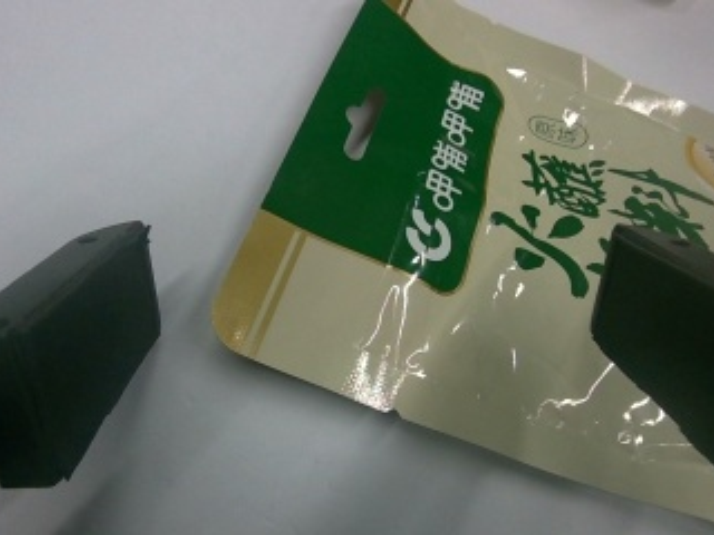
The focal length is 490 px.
the spot at (208, 85) z distance from camera: 13cm
estimated depth of the spot at (262, 324): 10cm
the spot at (85, 166) compared to the spot at (137, 473), nearer: the spot at (137, 473)
the spot at (103, 114) depth (from camera): 12cm
the spot at (242, 458) distance from viewpoint: 9cm
